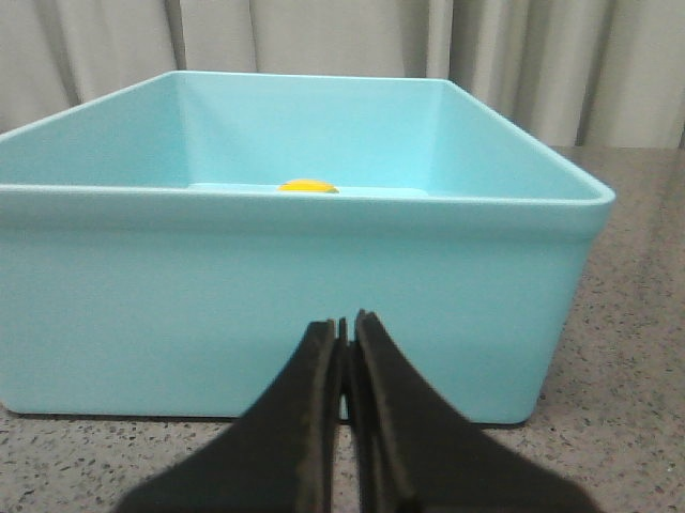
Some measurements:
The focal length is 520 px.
the blue box located at (299, 300) depth estimate	19 cm
pixel (626, 441) distance from viewpoint	21 cm
far object pixel (415, 64) vs pixel (413, 376)	pixel (415, 64)
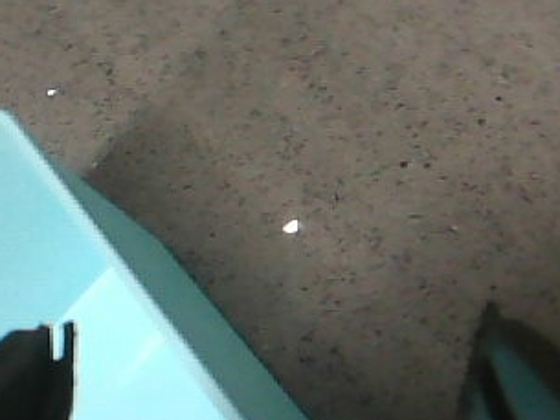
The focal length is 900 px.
pixel (155, 338) depth estimate	35 cm
pixel (107, 336) distance from viewpoint	36 cm
far object pixel (465, 154) vs pixel (232, 55)	pixel (232, 55)
